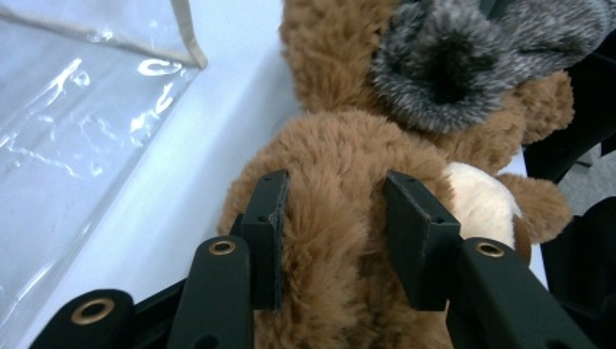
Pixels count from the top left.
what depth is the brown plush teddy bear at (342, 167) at 10.9 centimeters
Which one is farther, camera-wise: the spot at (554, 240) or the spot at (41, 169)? the spot at (554, 240)
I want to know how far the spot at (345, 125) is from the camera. 13.4 centimeters
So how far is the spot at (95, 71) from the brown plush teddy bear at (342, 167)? 25.4 centimeters
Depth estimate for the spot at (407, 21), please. 15.5 centimeters
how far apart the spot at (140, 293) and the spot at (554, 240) 39.3 centimeters
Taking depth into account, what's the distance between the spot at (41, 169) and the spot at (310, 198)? 21.4 centimeters
